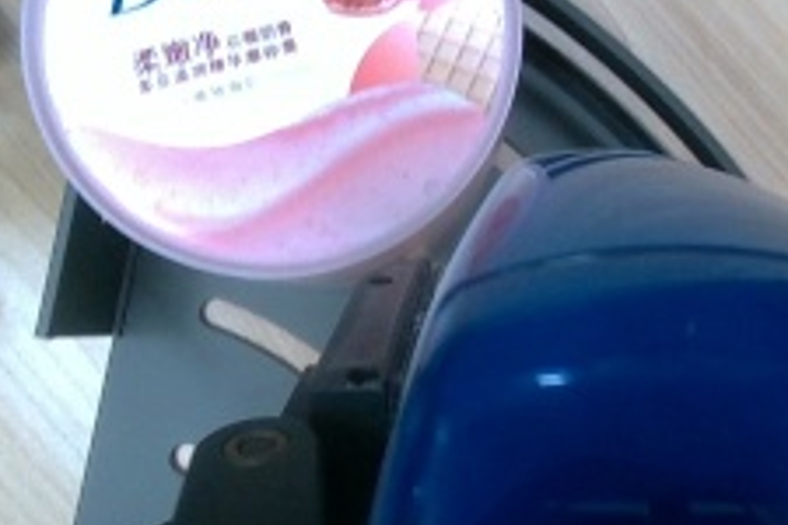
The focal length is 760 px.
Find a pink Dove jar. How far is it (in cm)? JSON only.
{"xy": [271, 15], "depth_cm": 14.6}
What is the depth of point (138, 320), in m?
0.211
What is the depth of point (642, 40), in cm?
22.2
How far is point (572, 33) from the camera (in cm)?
18.9
